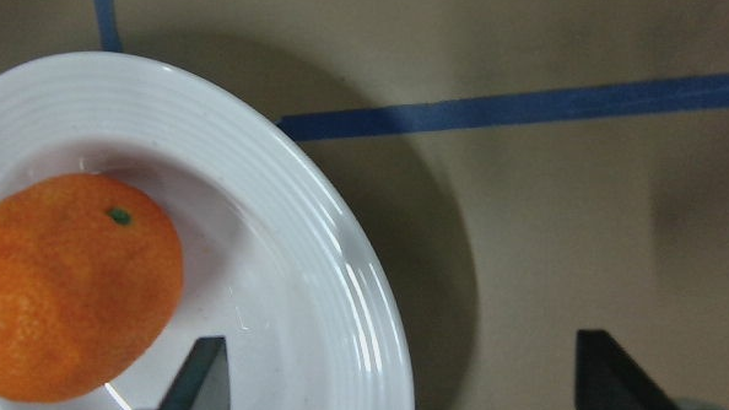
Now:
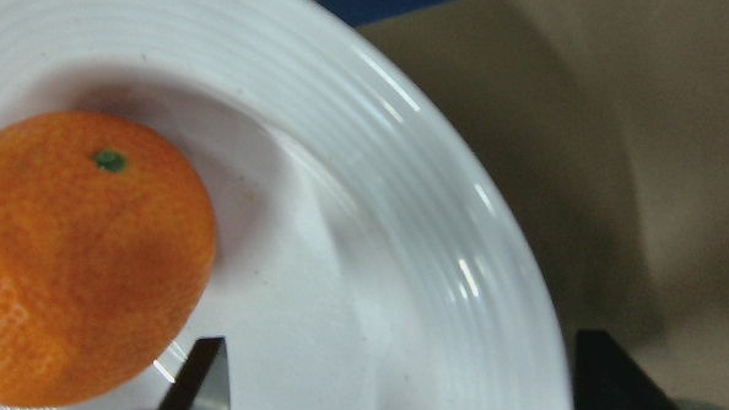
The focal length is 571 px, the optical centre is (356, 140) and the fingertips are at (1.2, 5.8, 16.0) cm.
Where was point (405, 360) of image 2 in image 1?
[306, 387]
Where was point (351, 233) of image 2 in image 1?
[280, 288]
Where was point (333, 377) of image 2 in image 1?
[247, 399]
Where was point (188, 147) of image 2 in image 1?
[168, 208]
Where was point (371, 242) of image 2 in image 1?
[294, 296]
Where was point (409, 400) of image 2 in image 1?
out of view
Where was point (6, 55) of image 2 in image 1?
[42, 122]
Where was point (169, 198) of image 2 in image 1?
[162, 247]
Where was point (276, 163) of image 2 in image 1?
[235, 230]
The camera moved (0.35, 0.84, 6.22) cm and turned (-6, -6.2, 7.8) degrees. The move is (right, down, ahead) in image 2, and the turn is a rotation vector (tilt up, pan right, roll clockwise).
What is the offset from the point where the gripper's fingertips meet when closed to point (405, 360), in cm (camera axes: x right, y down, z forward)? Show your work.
In image 1: (306, 387)
Lens distortion: small
Corrected for the turn = (306, 387) rotated by (6, 6.2, -7.8) degrees = (397, 319)
Shift in y = 319 - 360 = -41 px
Pixels from centre = 319 - 140 = 179 px
Depth = (focal length * move down - pixels from centre * move ahead) / shift = (571 * 0.84 - 179 * 6.22) / (-41) = (479.64 - 1113.38) / (-41) = -633.74 / (-41) = 15.5 cm
Right of the camera = (x - centre x) * depth / focal length = (405 - 356) * 15.5 / 571 = 1.3 cm
Down from the camera = (y - centre y) * depth / focal length = (360 - 140) * 15.5 / 571 = 6.0 cm
Offset = (right, down, depth) - fingertips = (1.3, 6.0, 15.5) - (1.2, 5.8, 16.0) = (0.1, 0.2, -0.5) cm
Would closing now pinch that exact spot? yes
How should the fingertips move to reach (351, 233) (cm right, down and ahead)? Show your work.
In image 1: (280, 288)
Lens distortion: small, but there's too little parallax to triangulate reliably
Estimated depth: about 15.3 cm
Right of the camera = (x - centre x) * depth / focal length = (351 - 356) * 15.3 / 571 = -0.1 cm
Down from the camera = (y - centre y) * depth / focal length = (233 - 140) * 15.3 / 571 = 2.5 cm
Offset = (right, down, depth) - fingertips = (-0.1, 2.5, 15.3) - (1.2, 5.8, 16.0) = (-1.3, -3.3, -0.7) cm
Would closing now pinch that exact spot? no
